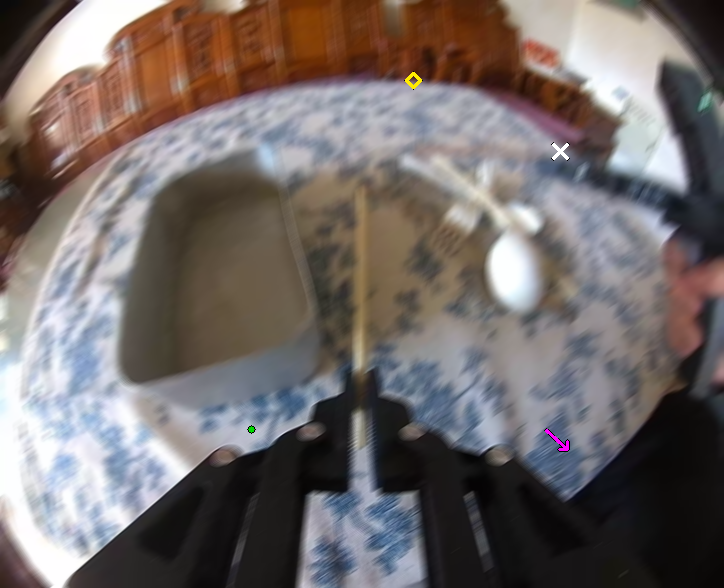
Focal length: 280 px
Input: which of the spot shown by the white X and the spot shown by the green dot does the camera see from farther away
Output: The spot shown by the white X is further away.
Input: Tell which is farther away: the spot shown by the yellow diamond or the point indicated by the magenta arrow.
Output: Looks like the spot shown by the yellow diamond.
